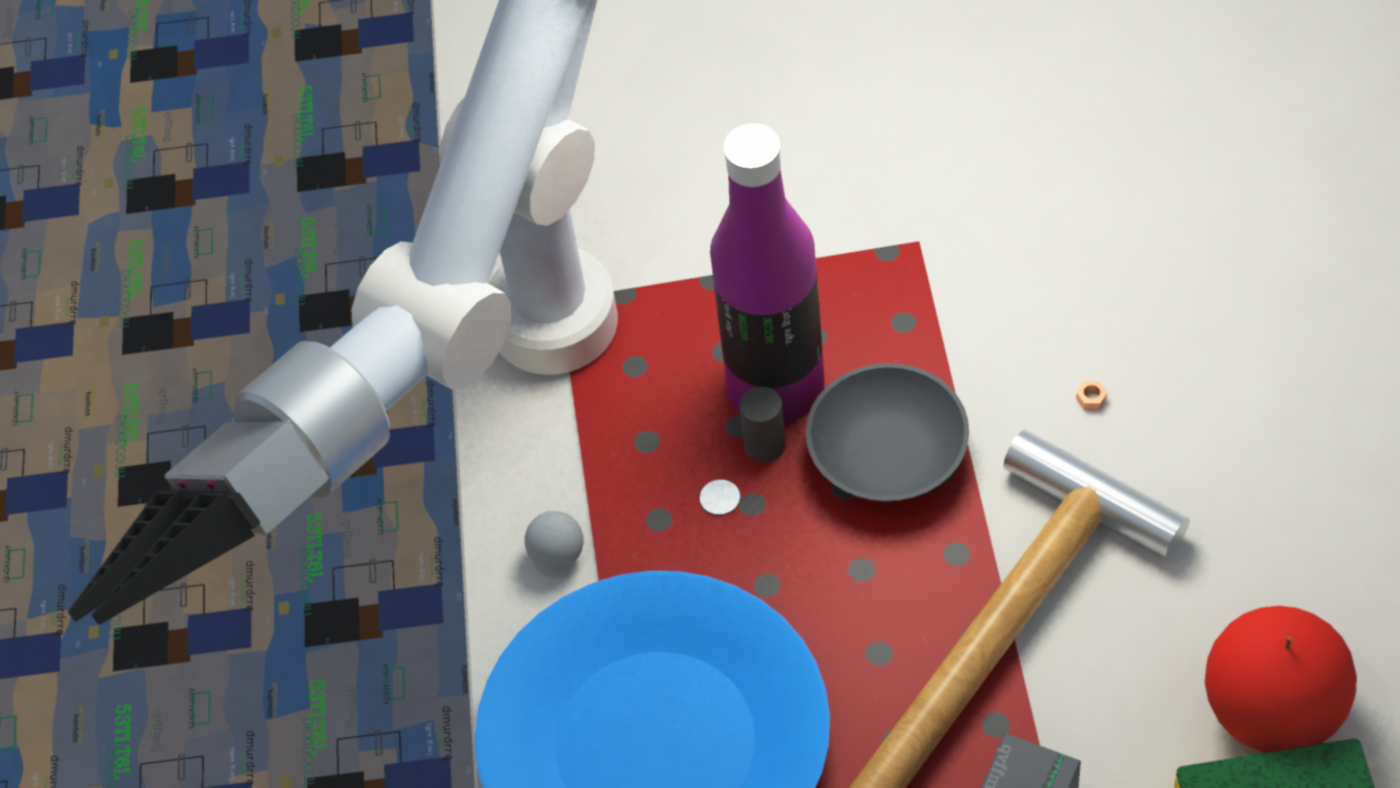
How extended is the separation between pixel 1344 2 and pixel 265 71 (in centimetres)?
152.4

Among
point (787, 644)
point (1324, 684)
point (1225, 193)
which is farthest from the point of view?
point (1225, 193)

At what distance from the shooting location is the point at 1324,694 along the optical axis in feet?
4.60

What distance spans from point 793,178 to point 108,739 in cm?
112.1

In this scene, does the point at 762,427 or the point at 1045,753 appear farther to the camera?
the point at 762,427

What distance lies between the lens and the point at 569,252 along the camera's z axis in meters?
1.57

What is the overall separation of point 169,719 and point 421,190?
659 mm

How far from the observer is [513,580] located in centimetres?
155.4

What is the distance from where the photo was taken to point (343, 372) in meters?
1.41

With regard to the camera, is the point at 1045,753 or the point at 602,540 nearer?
the point at 1045,753

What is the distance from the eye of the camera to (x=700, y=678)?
1.50 meters

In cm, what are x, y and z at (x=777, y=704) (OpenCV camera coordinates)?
(4.4, 17.4, 148.2)

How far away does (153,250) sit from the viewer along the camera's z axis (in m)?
2.83

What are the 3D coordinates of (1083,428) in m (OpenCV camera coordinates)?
(0.230, 0.021, 1.581)

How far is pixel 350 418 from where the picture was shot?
140.6 cm

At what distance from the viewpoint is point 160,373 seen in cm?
274.3

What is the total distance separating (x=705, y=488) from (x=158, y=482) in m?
1.23
